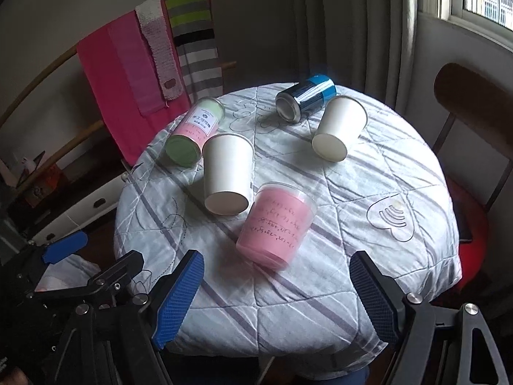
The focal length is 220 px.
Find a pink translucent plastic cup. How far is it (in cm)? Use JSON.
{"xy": [276, 228], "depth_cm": 19.1}
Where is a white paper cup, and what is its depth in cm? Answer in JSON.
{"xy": [226, 173], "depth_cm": 24.7}
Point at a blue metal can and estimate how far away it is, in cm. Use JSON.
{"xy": [305, 95], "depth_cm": 35.6}
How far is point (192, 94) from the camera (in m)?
0.998
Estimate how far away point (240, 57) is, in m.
1.208
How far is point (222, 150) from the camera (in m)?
0.262
